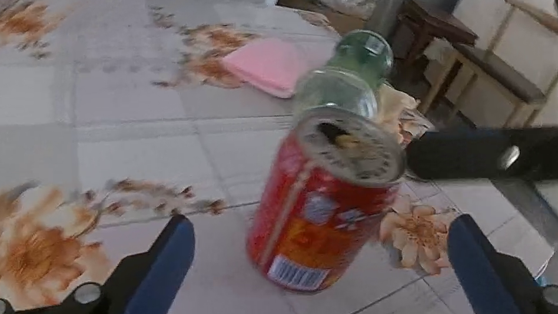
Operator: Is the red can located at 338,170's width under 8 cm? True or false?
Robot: true
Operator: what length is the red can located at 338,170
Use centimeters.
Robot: around 9.9 cm
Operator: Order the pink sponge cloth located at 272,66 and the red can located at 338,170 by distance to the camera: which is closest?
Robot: the red can
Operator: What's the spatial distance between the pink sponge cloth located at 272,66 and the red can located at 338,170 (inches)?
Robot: around 8.8 in
